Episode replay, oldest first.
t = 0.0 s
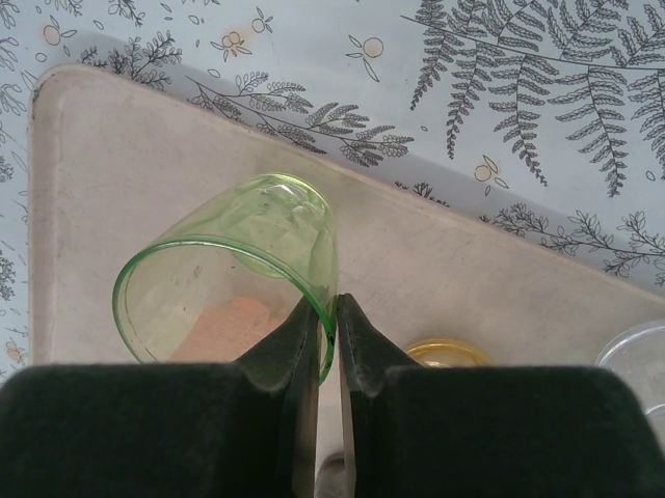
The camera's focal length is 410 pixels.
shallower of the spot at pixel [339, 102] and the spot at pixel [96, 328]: the spot at pixel [339, 102]
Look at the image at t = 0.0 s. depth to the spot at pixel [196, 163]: 20.9 centimetres
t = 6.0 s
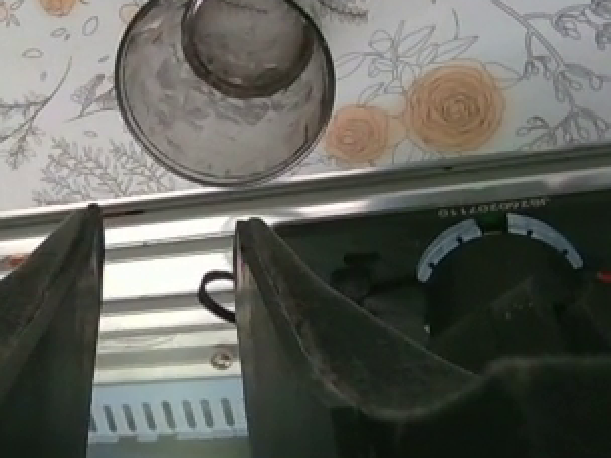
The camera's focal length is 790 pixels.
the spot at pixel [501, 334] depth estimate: 25.1 centimetres
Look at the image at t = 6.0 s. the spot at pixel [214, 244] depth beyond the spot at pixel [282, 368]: 29.0 centimetres
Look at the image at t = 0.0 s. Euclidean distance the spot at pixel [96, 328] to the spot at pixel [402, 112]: 23.9 centimetres
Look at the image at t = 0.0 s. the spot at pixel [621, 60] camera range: 15.9 centimetres
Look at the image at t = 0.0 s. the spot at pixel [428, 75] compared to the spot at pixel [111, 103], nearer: the spot at pixel [428, 75]
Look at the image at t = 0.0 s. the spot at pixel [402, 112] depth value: 18.2 centimetres
